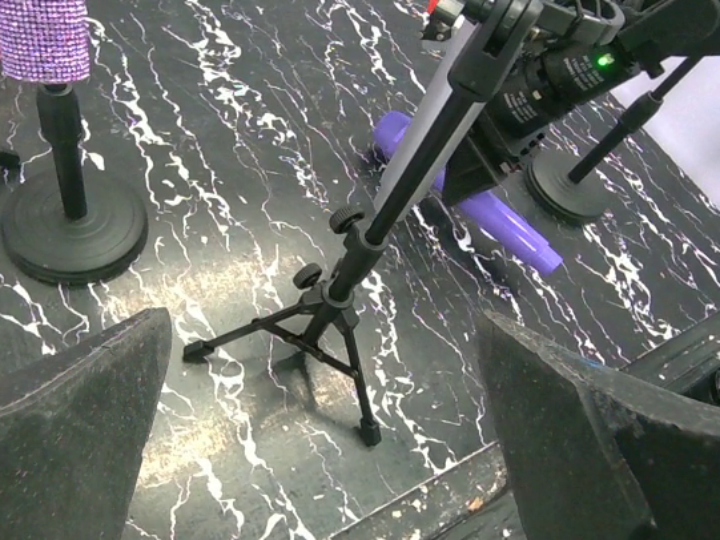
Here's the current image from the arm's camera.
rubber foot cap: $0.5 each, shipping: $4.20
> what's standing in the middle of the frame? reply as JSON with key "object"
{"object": "black tripod stand"}
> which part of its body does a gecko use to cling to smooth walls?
A gecko clings with its toe pads, which are covered in tiny hairs.
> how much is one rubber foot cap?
$0.5 each
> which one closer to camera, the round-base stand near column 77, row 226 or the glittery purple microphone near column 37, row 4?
the glittery purple microphone
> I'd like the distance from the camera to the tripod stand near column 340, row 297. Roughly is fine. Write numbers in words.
thirty-four centimetres
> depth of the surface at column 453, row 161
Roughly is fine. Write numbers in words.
fifty centimetres
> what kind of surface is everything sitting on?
A shiny black surface with white marble-style veining.
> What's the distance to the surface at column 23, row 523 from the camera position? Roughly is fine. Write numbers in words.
eight centimetres
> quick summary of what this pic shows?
A wrist-camera view of several black stands and some purple objects, with another robot gripper reaching in from the upper right.
